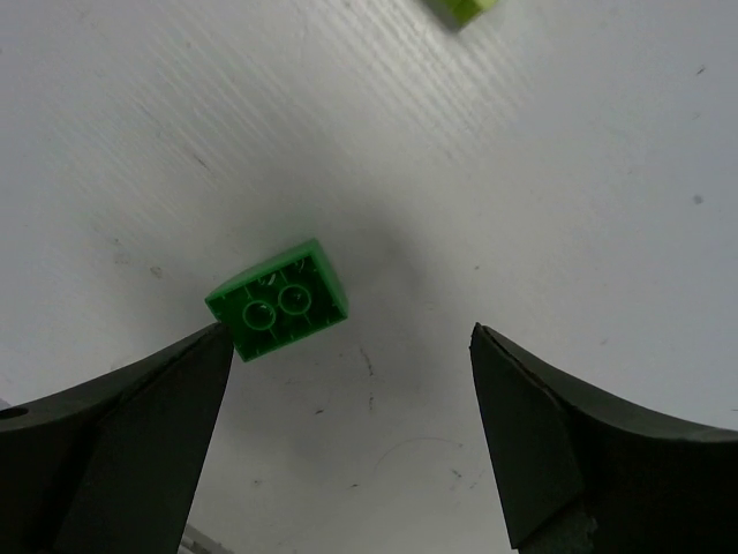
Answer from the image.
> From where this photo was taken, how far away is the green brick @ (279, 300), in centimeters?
around 17.8 cm
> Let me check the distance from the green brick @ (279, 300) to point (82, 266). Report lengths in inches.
around 3.6 in
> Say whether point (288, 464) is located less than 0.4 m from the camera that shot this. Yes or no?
yes
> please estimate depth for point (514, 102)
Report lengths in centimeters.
around 17.6 cm
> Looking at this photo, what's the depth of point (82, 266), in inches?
around 7.6 in
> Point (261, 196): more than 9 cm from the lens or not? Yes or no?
yes
